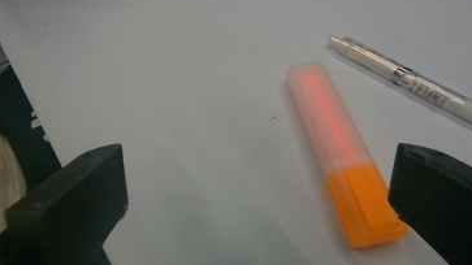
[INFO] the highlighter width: 2.7 cm
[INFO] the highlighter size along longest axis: 11.4 cm
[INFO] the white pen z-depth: 18.0 cm
